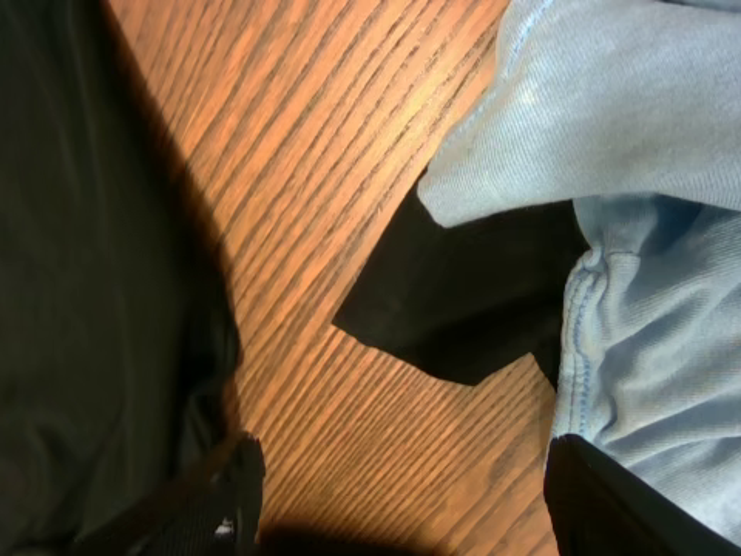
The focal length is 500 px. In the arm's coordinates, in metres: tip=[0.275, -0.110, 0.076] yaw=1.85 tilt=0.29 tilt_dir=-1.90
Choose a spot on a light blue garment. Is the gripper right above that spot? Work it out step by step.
Light blue garment: pixel (697, 118)
Going straight down, the gripper lands at: (456, 327)
Offset right in the image ≈ 0.049 m
Offset up in the image ≈ 0.063 m
Image right, in the arm's axes = (cos(yaw), sin(yaw)) = (cos(1.85), sin(1.85)) = (-0.276, 0.961)
Image up, in the arm's axes = (-sin(yaw), cos(yaw)) = (-0.961, -0.276)
Move = offset right · image right + offset up · image up = 0.049 · (-0.276, 0.961) + 0.063 · (-0.961, -0.276) = (-0.074, 0.030) m
Target = tip + move = (0.275, -0.110) + (-0.074, 0.030) = (0.201, -0.080) m
Length of the move = √((-0.074)² + 0.030²) = 0.080 m
Lined up (within 0.02 m)? 0.080 ≥ 0.02, so no
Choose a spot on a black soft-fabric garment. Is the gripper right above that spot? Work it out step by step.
Black soft-fabric garment: pixel (454, 300)
Going straight down, the gripper lands at: (456, 327)
Offset right in the image ≈ -0.001 m
Offset up in the image ≈ 0.009 m
Image right, in the arm's axes = (cos(yaw), sin(yaw)) = (cos(1.85), sin(1.85)) = (-0.276, 0.961)
Image up, in the arm's axes = (-sin(yaw), cos(yaw)) = (-0.961, -0.276)
Move = offset right · image right + offset up · image up = -0.001 · (-0.276, 0.961) + 0.009 · (-0.961, -0.276) = (-0.008, -0.003) m
Target = tip + move = (0.275, -0.110) + (-0.008, -0.003) = (0.267, -0.113) m
Length of the move = √((-0.008)² + (-0.003)²) = 0.009 m
Lined up (within 0.02 m)? 0.009 < 0.02, so yes
